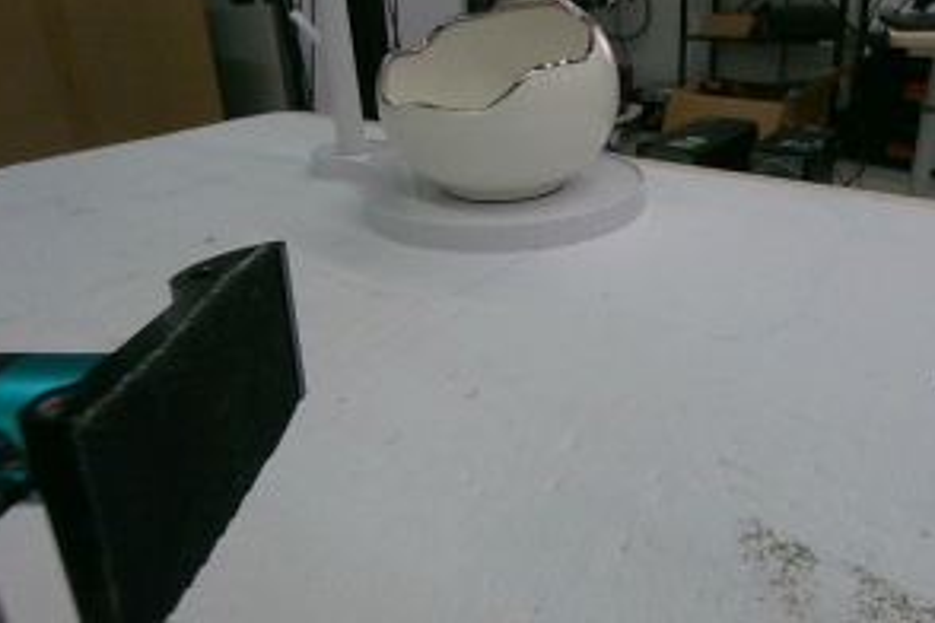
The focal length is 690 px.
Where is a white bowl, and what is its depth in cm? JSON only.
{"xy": [494, 68], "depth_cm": 42.7}
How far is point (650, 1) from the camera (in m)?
3.349
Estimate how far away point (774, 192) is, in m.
0.418
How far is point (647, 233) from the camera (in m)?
0.363
